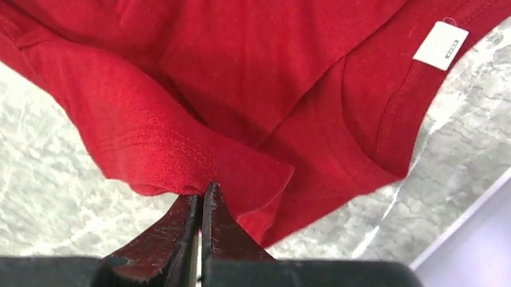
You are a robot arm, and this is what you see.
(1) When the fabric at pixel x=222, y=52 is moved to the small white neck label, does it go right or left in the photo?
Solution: right
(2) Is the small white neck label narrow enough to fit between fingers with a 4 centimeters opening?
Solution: Yep
